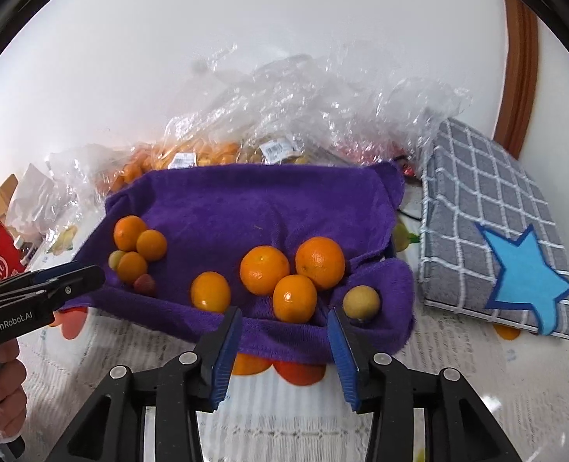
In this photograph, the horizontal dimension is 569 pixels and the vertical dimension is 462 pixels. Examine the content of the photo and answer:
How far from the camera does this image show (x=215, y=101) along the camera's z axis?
0.36 meters

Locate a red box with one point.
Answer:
(0,259)

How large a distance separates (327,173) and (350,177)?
0.03 m

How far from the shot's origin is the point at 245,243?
0.24 meters

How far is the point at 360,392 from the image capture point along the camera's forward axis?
0.06 metres

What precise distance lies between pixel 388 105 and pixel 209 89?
0.970 feet

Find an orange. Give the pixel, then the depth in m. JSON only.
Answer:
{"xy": [294, 298], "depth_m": 0.158}

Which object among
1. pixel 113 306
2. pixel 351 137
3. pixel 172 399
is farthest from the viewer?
pixel 351 137

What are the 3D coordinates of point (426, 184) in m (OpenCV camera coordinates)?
(0.168, -0.059, 0.248)

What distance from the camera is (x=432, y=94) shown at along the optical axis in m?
0.23

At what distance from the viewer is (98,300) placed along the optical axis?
0.18 metres

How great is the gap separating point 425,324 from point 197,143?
395mm

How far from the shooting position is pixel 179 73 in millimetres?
349

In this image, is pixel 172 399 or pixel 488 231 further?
pixel 488 231

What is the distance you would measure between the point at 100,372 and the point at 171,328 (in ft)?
0.31

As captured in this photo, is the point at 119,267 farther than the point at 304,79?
No

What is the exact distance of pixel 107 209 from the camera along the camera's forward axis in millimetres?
272

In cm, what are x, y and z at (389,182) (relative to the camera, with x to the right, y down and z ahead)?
(12.4, -5.9, 26.4)

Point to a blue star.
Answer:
(495,236)

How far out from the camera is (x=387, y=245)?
186mm
